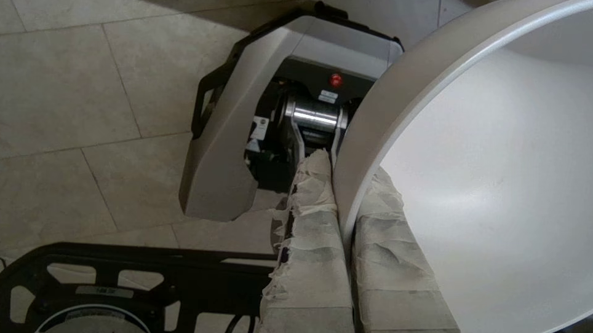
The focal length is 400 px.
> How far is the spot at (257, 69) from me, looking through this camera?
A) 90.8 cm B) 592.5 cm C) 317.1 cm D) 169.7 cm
A)
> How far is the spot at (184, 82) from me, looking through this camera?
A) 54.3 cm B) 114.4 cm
B)
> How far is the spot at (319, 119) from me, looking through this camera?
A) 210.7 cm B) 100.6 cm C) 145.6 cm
B)
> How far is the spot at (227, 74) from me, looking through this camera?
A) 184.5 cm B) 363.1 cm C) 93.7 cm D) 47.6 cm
C)
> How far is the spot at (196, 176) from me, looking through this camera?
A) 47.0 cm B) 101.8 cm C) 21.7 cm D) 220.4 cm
B)
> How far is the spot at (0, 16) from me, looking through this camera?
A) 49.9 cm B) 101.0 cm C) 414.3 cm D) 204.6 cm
B)
